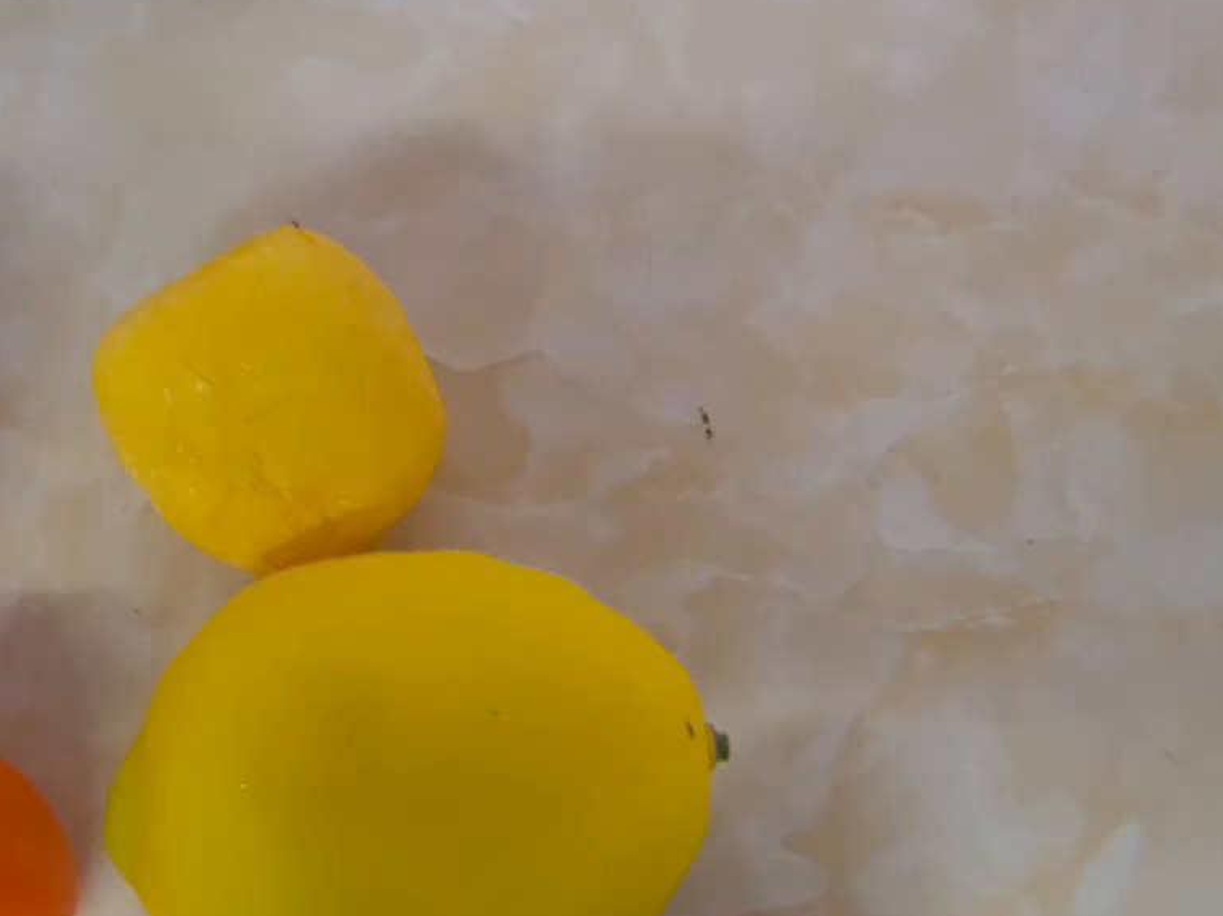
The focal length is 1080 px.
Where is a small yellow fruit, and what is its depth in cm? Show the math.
Position in the image: (267, 397)
Edge pixels: (141, 485), (414, 336)
Apparent size = sqrt((414 - 141)**2 + (485 - 336)**2) = 311 px
True size ~ 4.8 cm
Distance from the camera = focal length * true size / apparent size = 1080 * 4.8 / 311 = 16.7 cm
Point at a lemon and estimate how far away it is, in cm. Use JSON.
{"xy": [406, 818], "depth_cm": 13.9}
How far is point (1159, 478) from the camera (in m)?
0.203
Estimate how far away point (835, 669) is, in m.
0.196
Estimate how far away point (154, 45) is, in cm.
23.4
